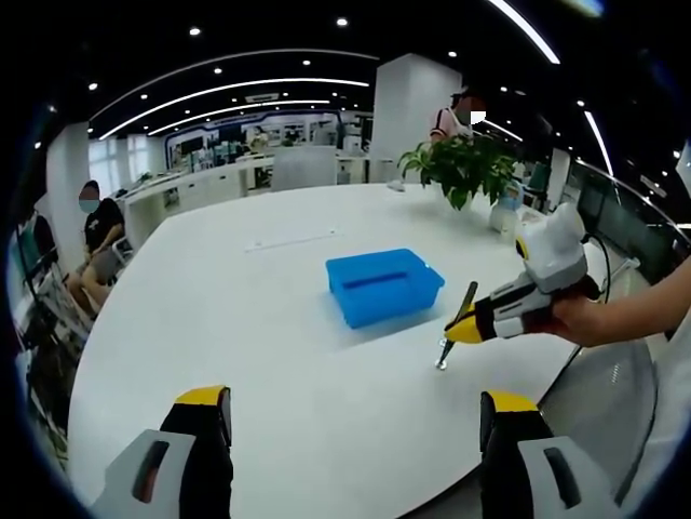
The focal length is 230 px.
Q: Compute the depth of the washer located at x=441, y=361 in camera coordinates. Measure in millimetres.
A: 278 mm
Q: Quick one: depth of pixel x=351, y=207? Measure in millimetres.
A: 808 mm
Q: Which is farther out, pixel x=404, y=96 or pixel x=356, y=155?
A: pixel x=356, y=155
